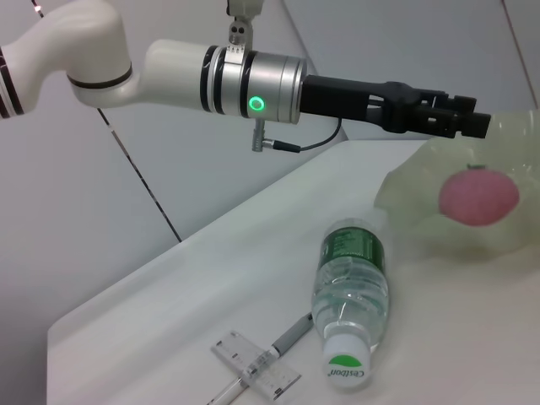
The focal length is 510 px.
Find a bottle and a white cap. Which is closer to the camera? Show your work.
Bottle: at (349, 304), depth ≈ 36.8 cm
White cap: at (346, 353), depth ≈ 33.4 cm
Depths: 33.4 < 36.8
Closer: white cap
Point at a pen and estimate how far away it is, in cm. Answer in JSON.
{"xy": [291, 337], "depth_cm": 43.9}
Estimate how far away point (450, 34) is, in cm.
62.0
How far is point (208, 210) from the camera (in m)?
0.898
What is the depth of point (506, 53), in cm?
57.0
